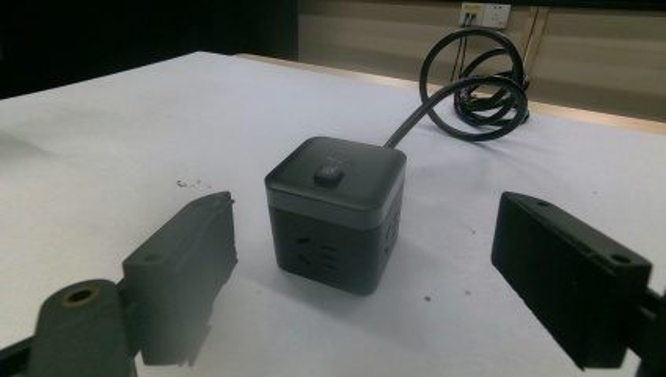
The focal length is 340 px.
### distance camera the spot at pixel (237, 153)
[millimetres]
About 305 mm from the camera.

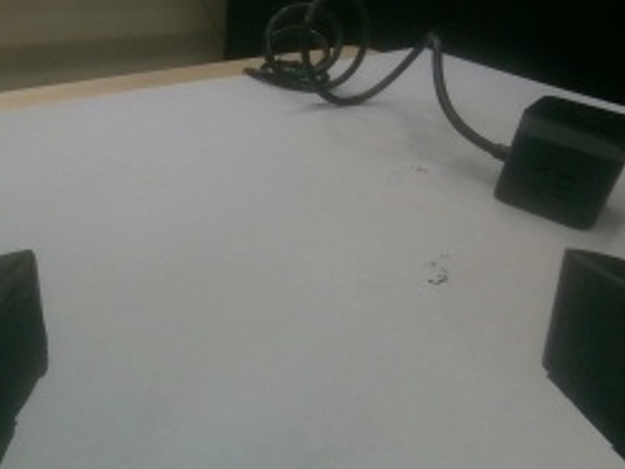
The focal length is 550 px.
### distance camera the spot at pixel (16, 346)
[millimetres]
About 73 mm from the camera.

